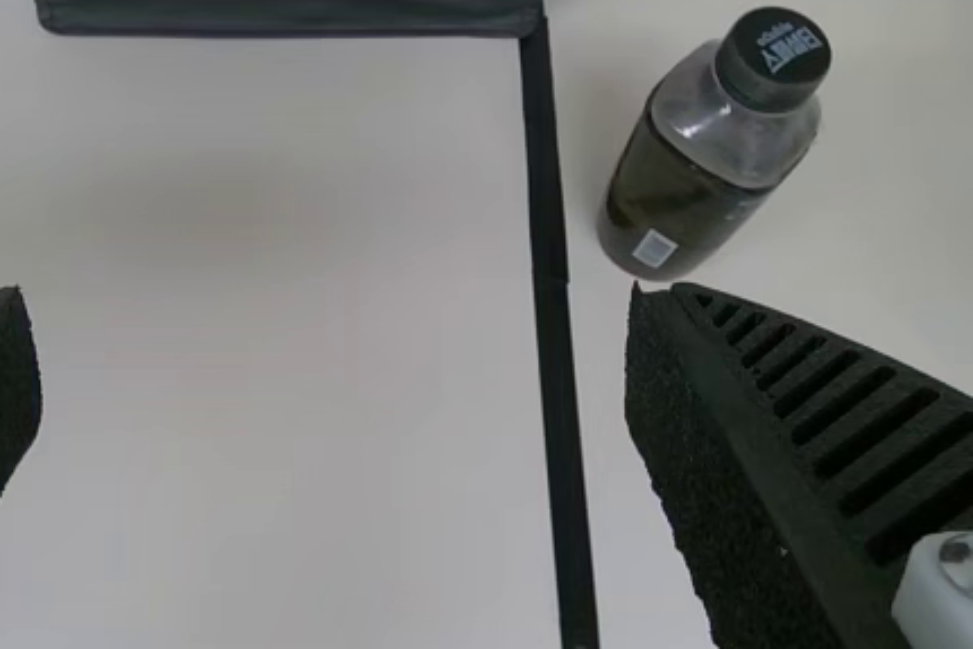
Operator: the bottle, width
Answer in meters. Format: JSON
Robot: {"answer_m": 0.065}
Operator: How far from the camera would you say the bottle is (meters)? Format: JSON
Robot: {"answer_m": 0.379}
